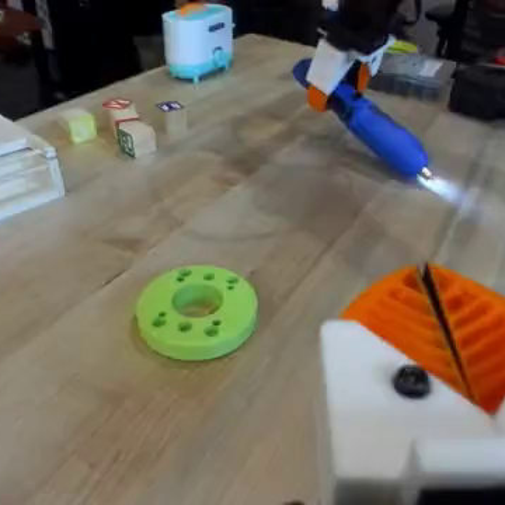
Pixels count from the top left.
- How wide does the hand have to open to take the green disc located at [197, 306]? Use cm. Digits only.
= 8.5
